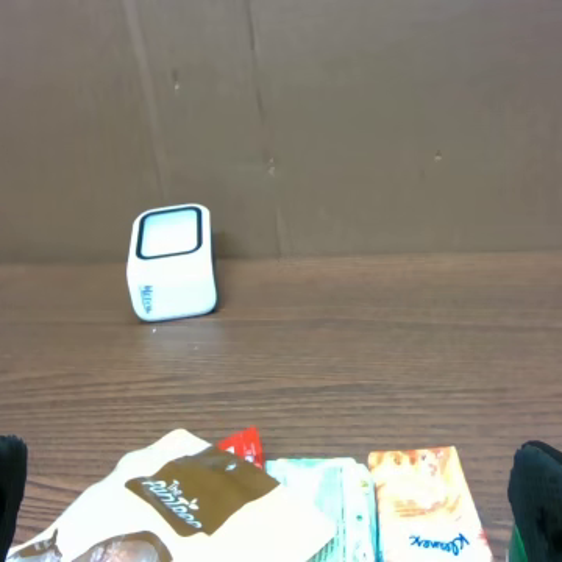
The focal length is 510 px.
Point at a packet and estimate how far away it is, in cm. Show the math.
Position in the image: (428, 517)
Endpoints: (378, 513), (471, 501)
Apparent span = √((471 - 378)² + (513 - 501)²) = 94 px
Actual span ≈ 4.9 cm
Depth = focal length · actual span / apparent span = 510 · 4.9 / 94 = 26.6 cm
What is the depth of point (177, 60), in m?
0.576
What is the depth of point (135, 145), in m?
0.637
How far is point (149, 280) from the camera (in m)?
0.517
